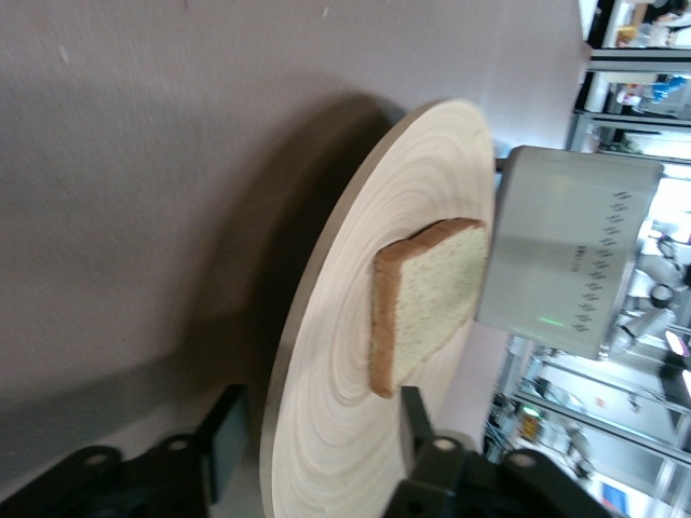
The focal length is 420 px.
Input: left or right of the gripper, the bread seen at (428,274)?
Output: right
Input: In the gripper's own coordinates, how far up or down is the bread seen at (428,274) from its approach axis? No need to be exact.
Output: up by 5 cm
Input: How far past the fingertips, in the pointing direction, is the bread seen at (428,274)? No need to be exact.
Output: 10 cm
